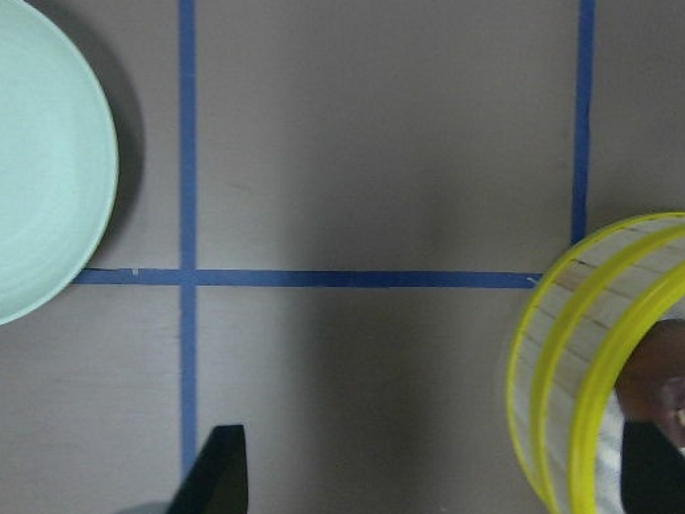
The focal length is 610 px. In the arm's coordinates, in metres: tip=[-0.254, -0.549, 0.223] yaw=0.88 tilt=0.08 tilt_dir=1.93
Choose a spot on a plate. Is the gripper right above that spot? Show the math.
Plate: at (35, 134)
Where the gripper would land: (388, 295)
Offset right in the picture ≈ -0.211 m
Offset up in the picture ≈ 0.101 m
Picture right, in the arm's axes = (cos(yaw), sin(yaw)) = (cos(0.88), sin(0.88)) = (0.637, 0.771)
Picture up, in the arm's axes = (-sin(yaw), cos(yaw)) = (-0.771, 0.637)
Move = offset right * picture right + offset up * picture up = -0.211 * (0.637, 0.771) + 0.101 * (-0.771, 0.637) = (-0.212, -0.098) m
New position = tip + move = (-0.254, -0.549) + (-0.212, -0.098) = (-0.466, -0.647) m
Distance to move = sqrt((-0.212)^2 + (-0.098)^2) = 0.234 m
Lined up (within 0.02 m)? 0.234 >= 0.02, so no
